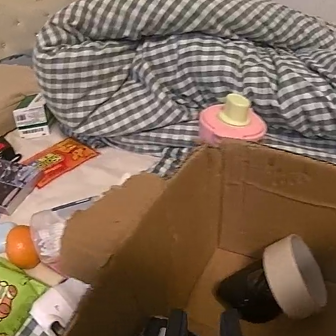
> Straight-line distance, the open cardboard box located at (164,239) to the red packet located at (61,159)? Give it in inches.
15.1 in
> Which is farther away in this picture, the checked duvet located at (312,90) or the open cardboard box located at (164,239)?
the checked duvet
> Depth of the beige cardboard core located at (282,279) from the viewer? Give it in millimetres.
236 mm
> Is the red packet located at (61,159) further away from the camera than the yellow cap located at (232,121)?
yes
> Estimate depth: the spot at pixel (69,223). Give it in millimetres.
190 mm
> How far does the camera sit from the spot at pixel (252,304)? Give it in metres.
0.253 m
